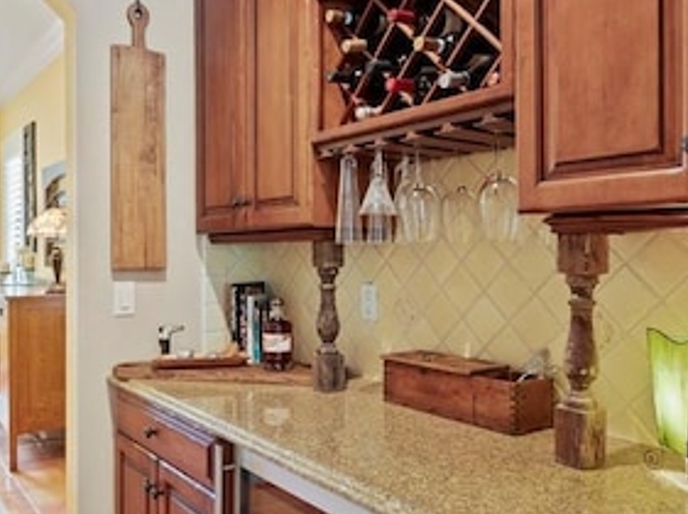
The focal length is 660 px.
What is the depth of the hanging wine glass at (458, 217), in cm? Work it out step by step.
Endpoints: (458, 184), (461, 243)
Physical size ~ 14.8 cm
Apparent size = sqrt((461 - 458)**2 + (243 - 184)**2) = 59 px
Distance = focal length * physical size / apparent size = 660 * 14.8 / 59 = 165.6 cm
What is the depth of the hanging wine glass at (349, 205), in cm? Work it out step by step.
Endpoints: (347, 153), (347, 245)
Physical size ~ 25.0 cm
Apparent size = 245 - 153 = 92 px
Distance = focal length * physical size / apparent size = 660 * 25.0 / 92 = 179.3 cm
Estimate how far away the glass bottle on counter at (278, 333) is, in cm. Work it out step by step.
Endpoints: (276, 298), (276, 370)
Physical size ~ 24.8 cm
Apparent size = 370 - 298 = 72 px
Distance = focal length * physical size / apparent size = 660 * 24.8 / 72 = 227.3 cm
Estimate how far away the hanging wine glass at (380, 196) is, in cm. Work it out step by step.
Endpoints: (373, 155), (391, 239)
Physical size ~ 21.9 cm
Apparent size = sqrt((391 - 373)**2 + (239 - 155)**2) = 86 px
Distance = focal length * physical size / apparent size = 660 * 21.9 / 86 = 168.1 cm
